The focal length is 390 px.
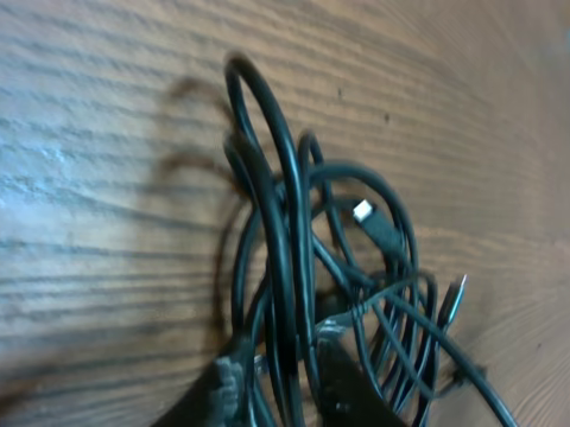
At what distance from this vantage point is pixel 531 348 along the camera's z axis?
16.33 inches

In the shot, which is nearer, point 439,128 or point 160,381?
point 160,381

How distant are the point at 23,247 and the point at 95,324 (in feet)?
0.090

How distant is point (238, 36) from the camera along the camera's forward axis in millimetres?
144

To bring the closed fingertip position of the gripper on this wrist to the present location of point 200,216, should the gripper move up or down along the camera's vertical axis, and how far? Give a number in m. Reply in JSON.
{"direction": "up", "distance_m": 0.033}

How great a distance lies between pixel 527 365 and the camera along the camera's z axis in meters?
0.400

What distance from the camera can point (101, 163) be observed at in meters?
0.107

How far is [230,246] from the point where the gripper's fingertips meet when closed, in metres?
0.051

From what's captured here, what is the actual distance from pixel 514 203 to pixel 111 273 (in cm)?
40.3

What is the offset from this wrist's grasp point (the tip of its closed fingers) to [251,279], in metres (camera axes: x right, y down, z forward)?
(-0.013, -0.010, 0.047)

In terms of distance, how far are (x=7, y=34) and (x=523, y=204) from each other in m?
0.458

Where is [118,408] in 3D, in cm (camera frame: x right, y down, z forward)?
(-4.7, 5.4, 10.7)

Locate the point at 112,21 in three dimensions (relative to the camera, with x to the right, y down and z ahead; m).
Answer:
(-0.050, -0.055, 0.111)

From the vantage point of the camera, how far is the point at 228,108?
0.139 m

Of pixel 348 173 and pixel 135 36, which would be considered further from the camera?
pixel 348 173

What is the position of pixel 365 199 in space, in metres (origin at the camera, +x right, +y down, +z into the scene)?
(0.038, -0.007, 0.184)

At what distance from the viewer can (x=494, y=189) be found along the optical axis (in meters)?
0.347

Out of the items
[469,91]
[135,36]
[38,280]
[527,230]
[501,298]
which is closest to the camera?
[38,280]

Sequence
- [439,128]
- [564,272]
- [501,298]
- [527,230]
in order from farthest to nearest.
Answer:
[564,272], [527,230], [501,298], [439,128]

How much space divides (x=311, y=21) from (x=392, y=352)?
0.172 m

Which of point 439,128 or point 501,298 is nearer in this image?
point 439,128

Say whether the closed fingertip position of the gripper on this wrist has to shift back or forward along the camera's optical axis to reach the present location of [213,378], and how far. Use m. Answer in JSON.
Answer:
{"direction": "back", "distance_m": 0.027}

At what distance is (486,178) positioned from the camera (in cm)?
33.3

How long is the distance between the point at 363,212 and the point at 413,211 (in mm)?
70

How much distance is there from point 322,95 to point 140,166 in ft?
0.313

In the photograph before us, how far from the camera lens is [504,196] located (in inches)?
14.43

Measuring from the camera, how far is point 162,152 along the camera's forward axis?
0.120 m
